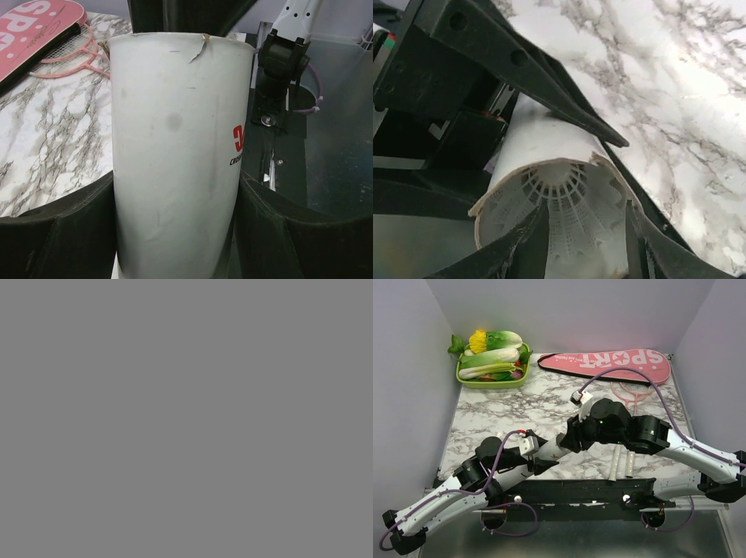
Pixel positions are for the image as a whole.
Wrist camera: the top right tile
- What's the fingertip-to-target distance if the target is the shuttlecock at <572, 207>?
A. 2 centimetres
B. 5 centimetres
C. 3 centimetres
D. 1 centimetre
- C
